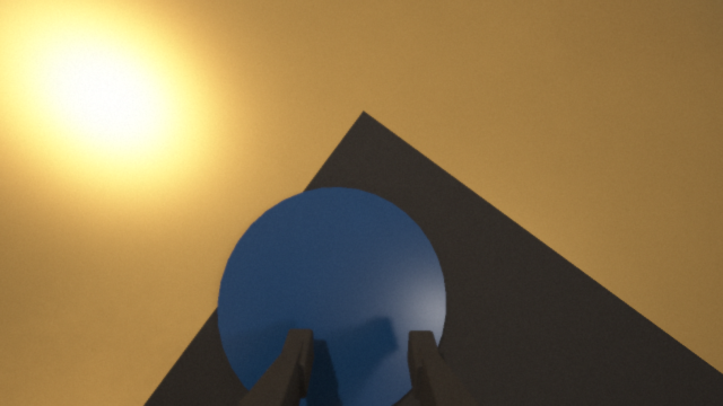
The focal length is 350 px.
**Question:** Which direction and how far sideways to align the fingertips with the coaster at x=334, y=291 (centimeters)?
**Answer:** 1.1 cm to the left

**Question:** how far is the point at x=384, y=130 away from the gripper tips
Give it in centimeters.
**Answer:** about 10.1 cm

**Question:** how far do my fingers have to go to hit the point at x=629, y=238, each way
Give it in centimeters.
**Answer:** 15.0 cm to the right, then 2.0 cm up, then 6.7 cm forward

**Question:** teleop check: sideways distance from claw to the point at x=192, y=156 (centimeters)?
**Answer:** 7.4 cm to the left

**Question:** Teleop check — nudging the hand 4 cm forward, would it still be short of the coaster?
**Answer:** no

